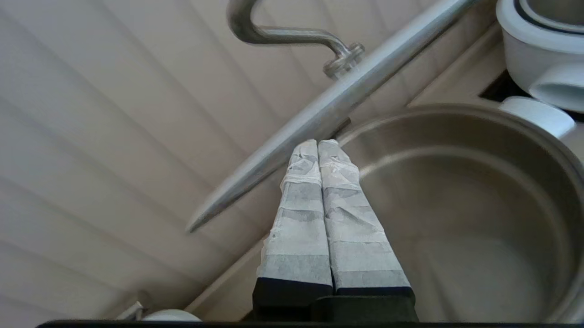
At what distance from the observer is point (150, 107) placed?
36.2cm

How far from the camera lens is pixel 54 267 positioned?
40.1cm

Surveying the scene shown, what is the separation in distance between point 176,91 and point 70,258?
277 millimetres

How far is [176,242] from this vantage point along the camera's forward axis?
0.47 metres

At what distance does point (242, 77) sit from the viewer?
0.39 meters

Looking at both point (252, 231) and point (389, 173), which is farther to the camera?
point (252, 231)

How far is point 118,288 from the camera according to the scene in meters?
0.46

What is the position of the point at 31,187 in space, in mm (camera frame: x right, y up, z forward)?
(-307, -23, 345)

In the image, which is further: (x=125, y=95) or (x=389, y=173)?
(x=389, y=173)

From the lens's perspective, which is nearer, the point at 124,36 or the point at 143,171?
the point at 124,36

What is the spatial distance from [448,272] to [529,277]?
0.256 feet

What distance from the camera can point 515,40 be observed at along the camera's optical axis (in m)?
0.39

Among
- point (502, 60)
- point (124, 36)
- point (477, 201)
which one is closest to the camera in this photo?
point (124, 36)

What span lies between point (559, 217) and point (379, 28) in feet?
1.09

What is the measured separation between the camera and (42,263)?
391mm

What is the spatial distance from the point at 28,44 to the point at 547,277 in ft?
1.84

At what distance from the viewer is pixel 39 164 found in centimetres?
33.8

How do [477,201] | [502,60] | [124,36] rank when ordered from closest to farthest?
[124,36], [477,201], [502,60]

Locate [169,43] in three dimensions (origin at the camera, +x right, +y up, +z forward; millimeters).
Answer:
(-140, 143, 339)

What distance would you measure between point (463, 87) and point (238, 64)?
0.38m

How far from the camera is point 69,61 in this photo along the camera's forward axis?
0.31 metres

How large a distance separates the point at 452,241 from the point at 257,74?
0.34 meters

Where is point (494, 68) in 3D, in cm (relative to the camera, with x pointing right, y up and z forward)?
(34.3, 16.8, 49.6)
